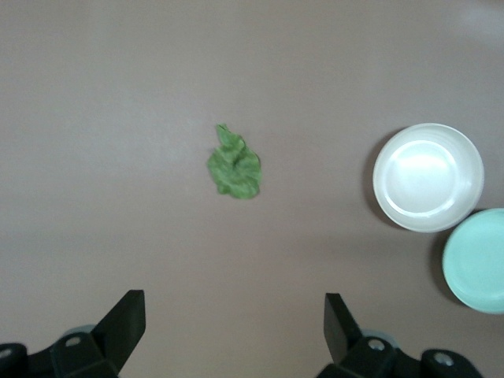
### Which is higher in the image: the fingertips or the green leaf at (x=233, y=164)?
The green leaf at (x=233, y=164)

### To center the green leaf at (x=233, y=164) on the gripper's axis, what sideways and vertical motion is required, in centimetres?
3.0cm to the left and 7.7cm up

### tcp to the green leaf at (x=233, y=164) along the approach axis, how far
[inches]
About 16.6in

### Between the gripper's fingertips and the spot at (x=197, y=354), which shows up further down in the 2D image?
The spot at (x=197, y=354)

